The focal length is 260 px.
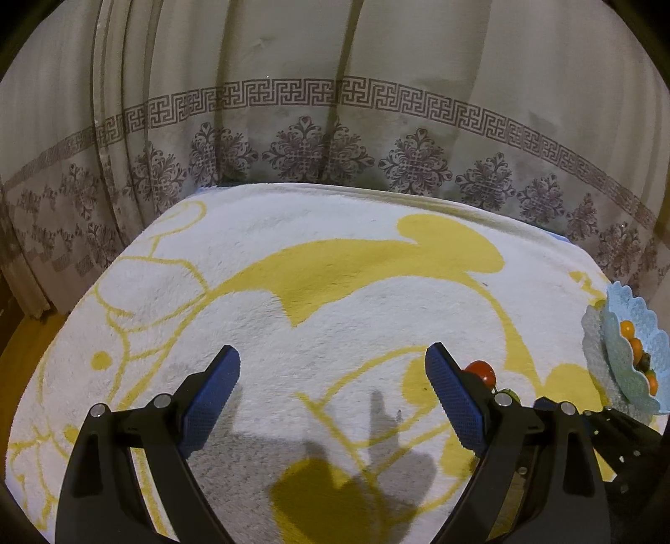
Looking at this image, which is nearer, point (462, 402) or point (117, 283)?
point (462, 402)

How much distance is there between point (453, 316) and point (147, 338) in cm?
26.9

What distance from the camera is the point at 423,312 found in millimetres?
219

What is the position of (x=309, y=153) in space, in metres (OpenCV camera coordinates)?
(-0.041, -0.217, 0.421)

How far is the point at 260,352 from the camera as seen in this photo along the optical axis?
174 millimetres

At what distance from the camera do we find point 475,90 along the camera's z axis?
0.972 feet

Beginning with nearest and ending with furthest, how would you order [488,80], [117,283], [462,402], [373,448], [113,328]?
[462,402]
[373,448]
[113,328]
[117,283]
[488,80]

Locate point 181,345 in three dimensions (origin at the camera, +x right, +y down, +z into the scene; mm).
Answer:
(-115, 54, 169)

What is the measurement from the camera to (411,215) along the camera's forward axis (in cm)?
35.4

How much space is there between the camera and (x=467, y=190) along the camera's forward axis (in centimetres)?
42.3

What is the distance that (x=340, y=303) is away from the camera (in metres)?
0.217

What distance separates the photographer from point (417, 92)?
1.058ft

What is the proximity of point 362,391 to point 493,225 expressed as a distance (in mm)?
351

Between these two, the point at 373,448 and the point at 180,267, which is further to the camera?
the point at 180,267

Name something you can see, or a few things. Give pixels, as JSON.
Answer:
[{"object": "red fruit", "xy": [481, 372]}, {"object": "basket", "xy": [636, 356]}]

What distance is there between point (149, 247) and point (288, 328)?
0.700 feet

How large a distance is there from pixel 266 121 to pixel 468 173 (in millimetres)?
373

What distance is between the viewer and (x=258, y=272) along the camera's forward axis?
23.1cm
